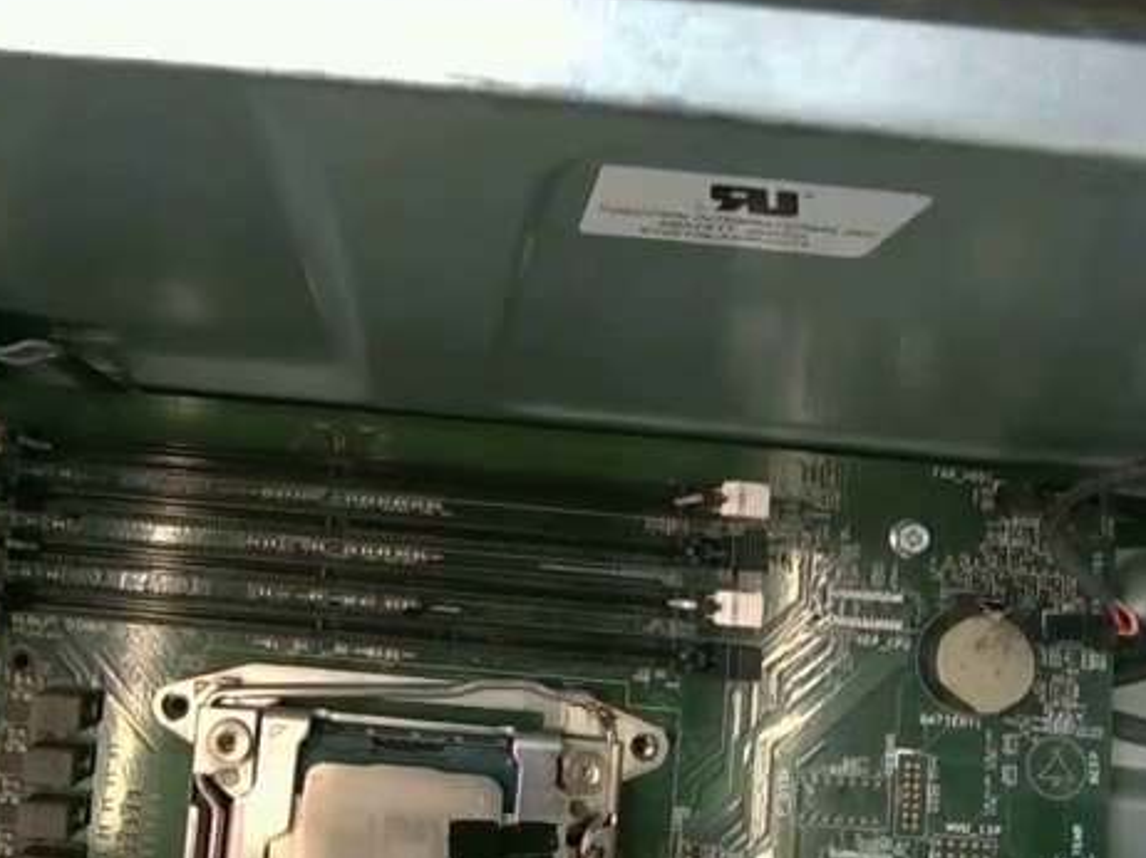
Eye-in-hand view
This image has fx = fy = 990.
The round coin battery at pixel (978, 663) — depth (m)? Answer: 0.194 m
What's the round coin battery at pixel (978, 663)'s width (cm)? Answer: 2.3 cm
